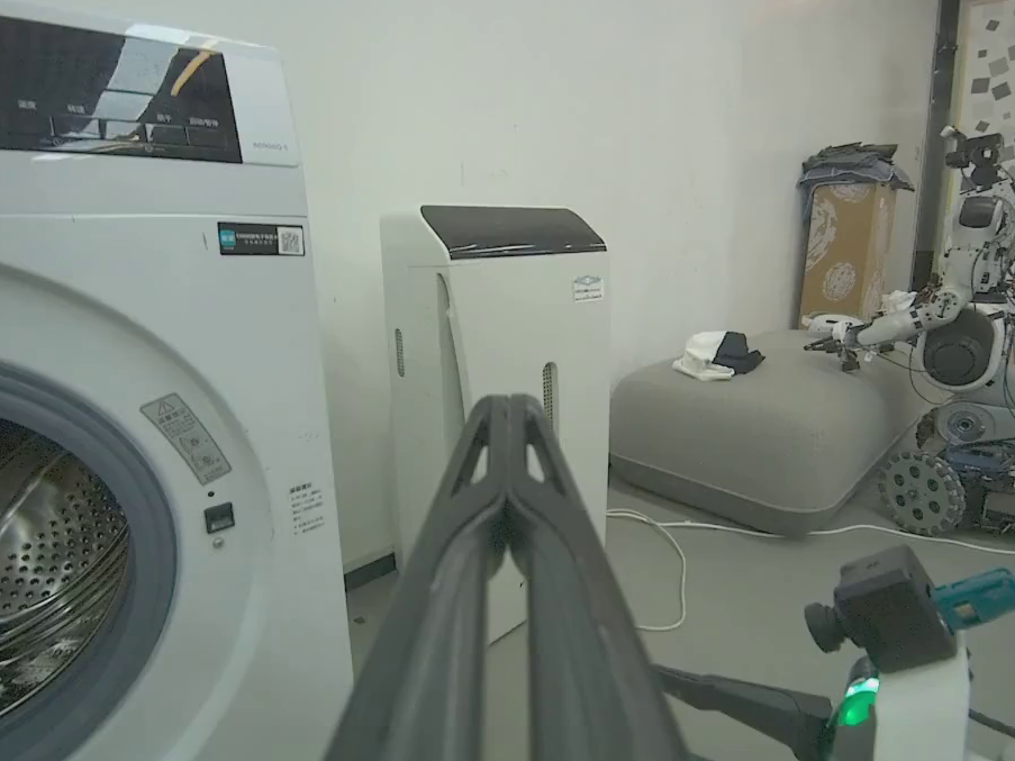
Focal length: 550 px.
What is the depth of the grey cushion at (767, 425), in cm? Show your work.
True span ≈ 63.9 cm
Edges: (628, 376), (876, 464)
Span in the image = √((876 - 628)² + (464 - 376)²) = 263 px
Distance = focal length × true span / span in the image = 550 × 63.9 / 263 = 133.6 cm
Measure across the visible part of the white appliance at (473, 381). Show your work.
True span ≈ 38.2 cm
Edges: (391, 386), (609, 375)
Span in the image = √((609 - 391)² + (386 - 375)²) = 218 px
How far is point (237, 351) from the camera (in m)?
0.43
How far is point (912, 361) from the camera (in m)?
1.38
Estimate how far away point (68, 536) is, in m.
0.43
